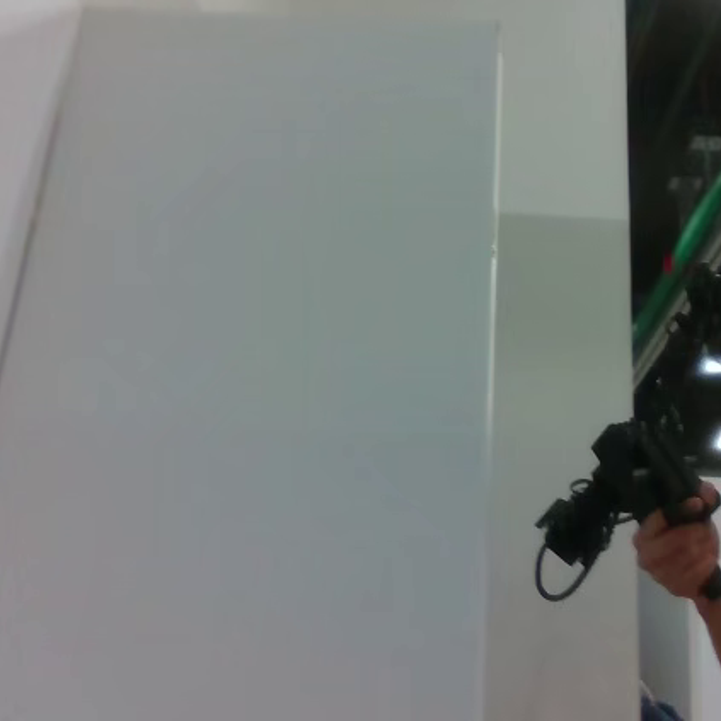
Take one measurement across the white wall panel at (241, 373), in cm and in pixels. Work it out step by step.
Actual size ≈ 38.0 cm
Endpoints: (0, 365), (489, 382)
Size in pixels = √((489 − 0)² + (382 − 365)²) = 489 px
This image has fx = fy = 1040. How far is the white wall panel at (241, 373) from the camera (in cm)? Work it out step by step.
Distance from the camera = focal length × actual size / size in pixels = 1040 × 38.0 / 489 = 80.8 cm
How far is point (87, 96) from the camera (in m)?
0.91
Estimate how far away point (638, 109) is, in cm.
526.3
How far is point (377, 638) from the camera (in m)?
0.75
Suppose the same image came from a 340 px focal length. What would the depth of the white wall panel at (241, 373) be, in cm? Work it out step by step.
Distance from the camera = focal length × actual size / size in pixels = 340 × 38.0 / 489 = 26.4 cm
